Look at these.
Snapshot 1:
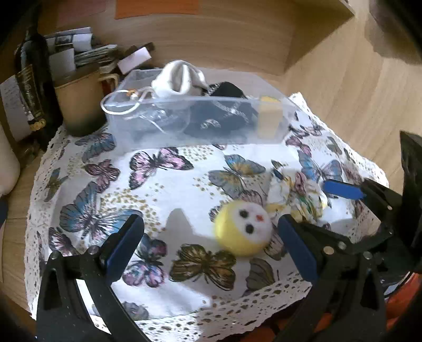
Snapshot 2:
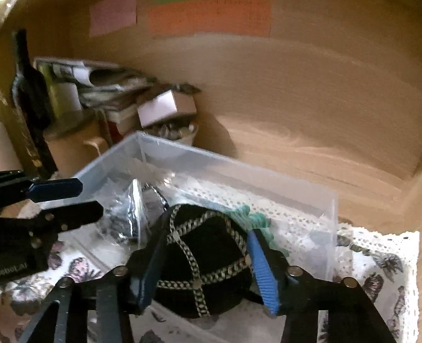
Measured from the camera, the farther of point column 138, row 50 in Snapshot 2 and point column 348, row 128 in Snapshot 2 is point column 138, row 50 in Snapshot 2.
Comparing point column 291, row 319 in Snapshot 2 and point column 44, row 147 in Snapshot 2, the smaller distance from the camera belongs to point column 291, row 319 in Snapshot 2.
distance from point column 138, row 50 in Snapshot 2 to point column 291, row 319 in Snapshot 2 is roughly 41.2 cm
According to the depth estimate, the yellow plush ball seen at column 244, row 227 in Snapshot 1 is 11.1 cm from the camera.
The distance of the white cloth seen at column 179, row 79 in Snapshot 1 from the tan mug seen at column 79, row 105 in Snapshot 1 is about 16.6 cm.
